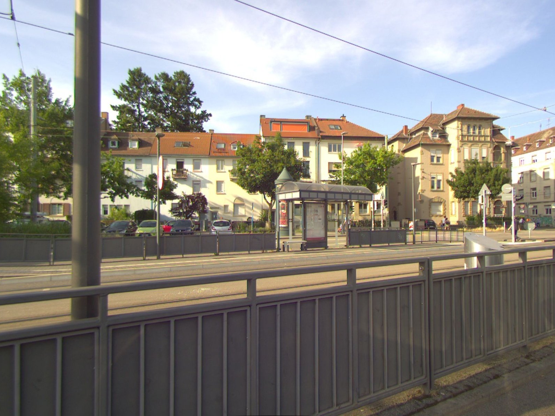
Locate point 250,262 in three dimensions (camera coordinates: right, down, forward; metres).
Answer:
(-0.92, 1.78, 11.48)

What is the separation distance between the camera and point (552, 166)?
206 feet

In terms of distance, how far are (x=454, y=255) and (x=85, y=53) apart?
264 centimetres

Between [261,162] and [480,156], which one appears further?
[480,156]

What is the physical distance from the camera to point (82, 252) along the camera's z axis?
11553 millimetres

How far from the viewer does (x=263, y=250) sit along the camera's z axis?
14367 millimetres

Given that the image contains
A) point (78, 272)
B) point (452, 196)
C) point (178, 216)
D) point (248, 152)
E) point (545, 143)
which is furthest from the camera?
point (545, 143)

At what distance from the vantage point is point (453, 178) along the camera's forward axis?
45276 mm

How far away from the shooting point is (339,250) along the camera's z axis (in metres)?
14.0

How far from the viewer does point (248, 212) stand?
4861 centimetres

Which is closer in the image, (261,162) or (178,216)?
(261,162)

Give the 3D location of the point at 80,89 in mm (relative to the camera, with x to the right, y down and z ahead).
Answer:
(-787, -456, 1364)

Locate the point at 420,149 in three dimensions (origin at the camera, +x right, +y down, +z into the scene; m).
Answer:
(21.66, -8.44, 51.72)

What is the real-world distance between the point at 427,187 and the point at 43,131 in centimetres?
4958

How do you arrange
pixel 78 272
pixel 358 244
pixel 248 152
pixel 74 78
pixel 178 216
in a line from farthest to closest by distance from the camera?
pixel 178 216 → pixel 248 152 → pixel 358 244 → pixel 78 272 → pixel 74 78

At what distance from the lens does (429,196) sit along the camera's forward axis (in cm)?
5163

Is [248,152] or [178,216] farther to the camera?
[178,216]

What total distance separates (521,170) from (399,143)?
107ft

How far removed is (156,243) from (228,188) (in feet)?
118

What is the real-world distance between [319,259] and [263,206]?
35.5 m

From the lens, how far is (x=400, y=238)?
19829mm

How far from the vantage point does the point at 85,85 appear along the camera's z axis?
148 centimetres

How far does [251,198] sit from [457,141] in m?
31.2
